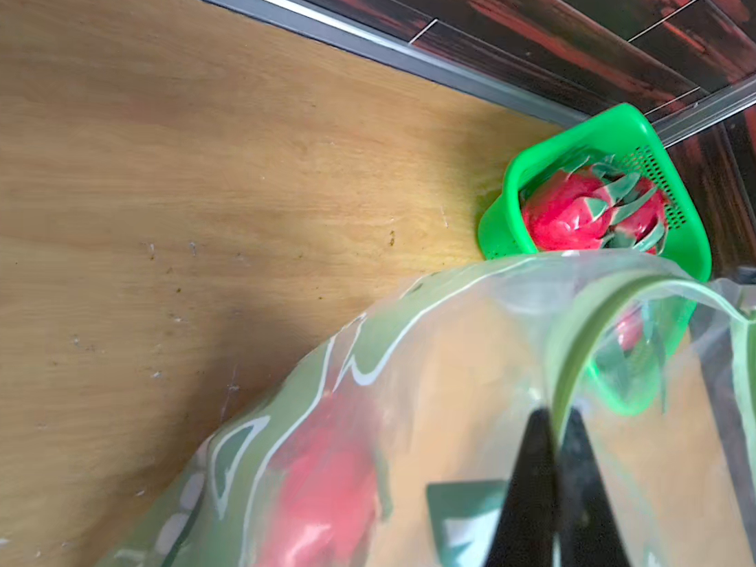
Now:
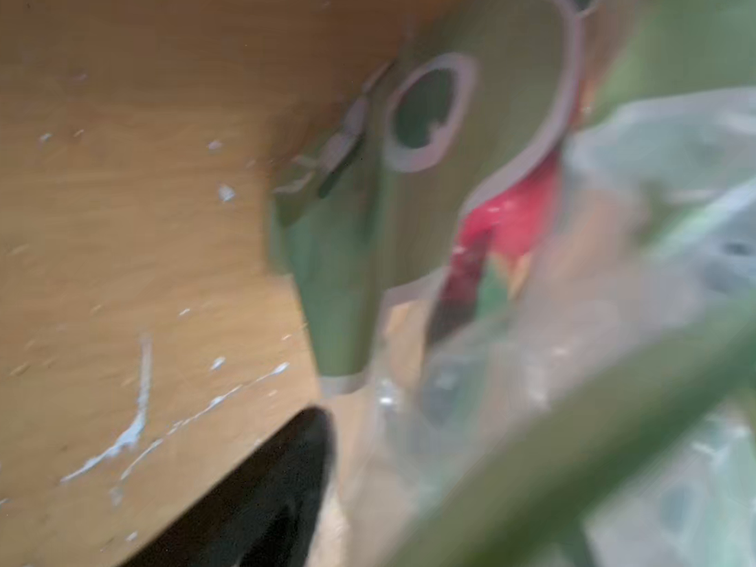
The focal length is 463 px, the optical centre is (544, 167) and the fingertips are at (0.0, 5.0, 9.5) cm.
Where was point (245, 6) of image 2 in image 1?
[76, 390]
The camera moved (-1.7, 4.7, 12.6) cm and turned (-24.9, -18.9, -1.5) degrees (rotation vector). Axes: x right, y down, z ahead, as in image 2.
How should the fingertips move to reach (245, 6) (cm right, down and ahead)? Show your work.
In image 1: (76, 390)
Lens distortion: small, but non-square pixels can throw off triangulation
Depth by eye ≈ 21.9 cm
Right of the camera ≈ -14.2 cm
Down from the camera ≈ -7.2 cm
Offset = (right, down, depth) - fingertips = (-14.2, -7.2, 21.9) - (0.0, 5.0, 9.5) = (-14.2, -12.2, 12.4) cm
Between the fingers? no
